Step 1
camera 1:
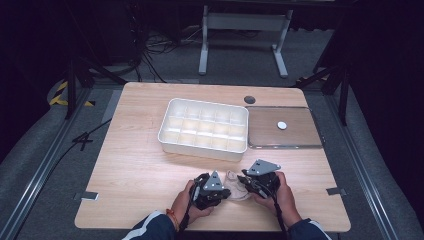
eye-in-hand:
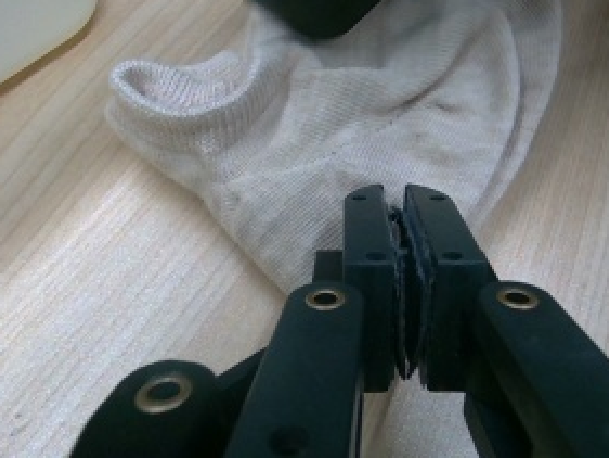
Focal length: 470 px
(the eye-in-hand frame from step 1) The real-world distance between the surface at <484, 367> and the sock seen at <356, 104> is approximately 7 centimeters.
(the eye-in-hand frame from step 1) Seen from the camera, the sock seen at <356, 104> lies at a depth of 11 centimeters.
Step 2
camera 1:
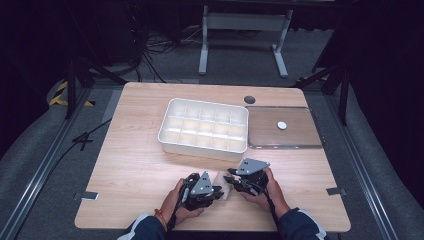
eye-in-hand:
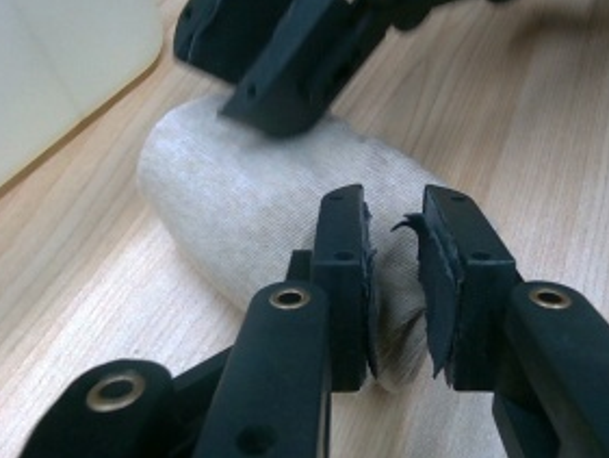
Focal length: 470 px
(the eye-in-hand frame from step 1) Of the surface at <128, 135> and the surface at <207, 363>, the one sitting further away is the surface at <128, 135>.
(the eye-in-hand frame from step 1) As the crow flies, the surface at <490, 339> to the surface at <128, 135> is 10 centimeters.
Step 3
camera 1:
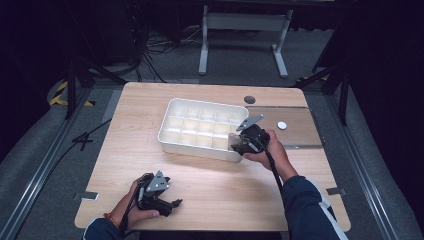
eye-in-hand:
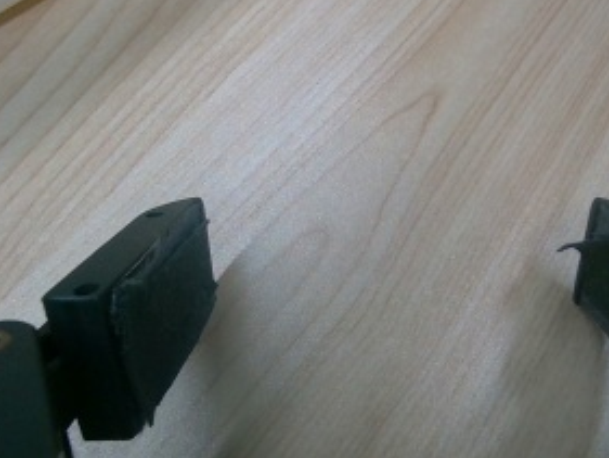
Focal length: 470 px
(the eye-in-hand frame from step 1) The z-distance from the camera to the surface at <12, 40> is 14 centimeters.
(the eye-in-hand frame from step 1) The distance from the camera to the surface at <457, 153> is 11 centimeters.
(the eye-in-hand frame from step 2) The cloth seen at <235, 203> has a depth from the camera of 10 centimeters.
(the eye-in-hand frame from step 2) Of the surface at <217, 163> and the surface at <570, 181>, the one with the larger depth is the surface at <570, 181>.
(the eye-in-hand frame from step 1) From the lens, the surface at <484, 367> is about 7 centimeters away.
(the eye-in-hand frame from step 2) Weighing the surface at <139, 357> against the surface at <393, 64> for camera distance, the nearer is the surface at <139, 357>.
